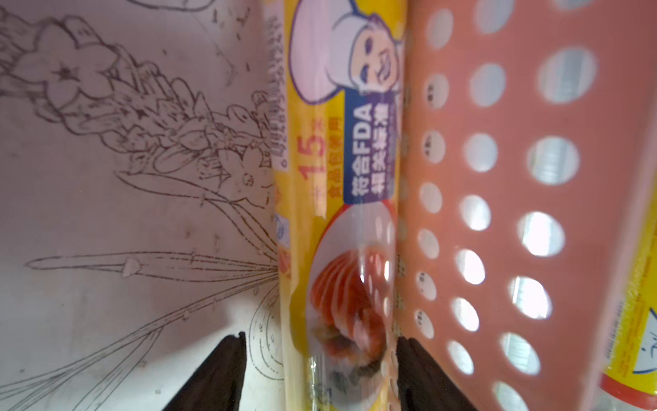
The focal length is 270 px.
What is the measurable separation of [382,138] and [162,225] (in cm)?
7.2

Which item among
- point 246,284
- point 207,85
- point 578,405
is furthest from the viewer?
point 246,284

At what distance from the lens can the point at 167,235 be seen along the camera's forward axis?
0.087m

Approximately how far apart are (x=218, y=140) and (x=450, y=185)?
0.239 ft

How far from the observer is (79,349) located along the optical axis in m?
0.083

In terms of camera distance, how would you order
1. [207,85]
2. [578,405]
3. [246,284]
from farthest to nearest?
[246,284], [207,85], [578,405]

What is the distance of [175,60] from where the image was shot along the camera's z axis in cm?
7.7

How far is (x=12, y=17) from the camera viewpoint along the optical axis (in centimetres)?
6.0

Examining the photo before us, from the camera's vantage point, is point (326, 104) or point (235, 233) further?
point (235, 233)

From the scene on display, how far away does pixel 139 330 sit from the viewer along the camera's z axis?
9.0cm

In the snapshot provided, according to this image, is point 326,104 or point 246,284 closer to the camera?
point 326,104

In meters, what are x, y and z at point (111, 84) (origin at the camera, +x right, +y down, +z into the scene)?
(-0.059, -0.031, 0.071)

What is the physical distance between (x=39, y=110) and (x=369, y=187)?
0.085 metres

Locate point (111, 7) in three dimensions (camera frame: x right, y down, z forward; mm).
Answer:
(-56, -48, 68)

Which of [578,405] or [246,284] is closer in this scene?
[578,405]

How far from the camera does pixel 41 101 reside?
0.066 m

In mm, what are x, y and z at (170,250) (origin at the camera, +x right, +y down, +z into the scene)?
(-52, 14, 88)

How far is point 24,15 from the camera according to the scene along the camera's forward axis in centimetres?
6.1

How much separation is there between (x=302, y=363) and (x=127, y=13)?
0.342ft

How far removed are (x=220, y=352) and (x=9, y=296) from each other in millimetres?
58

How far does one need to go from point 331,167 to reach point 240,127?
0.131 feet

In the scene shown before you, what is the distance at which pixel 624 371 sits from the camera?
0.172 meters

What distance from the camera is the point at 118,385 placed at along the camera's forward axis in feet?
0.298
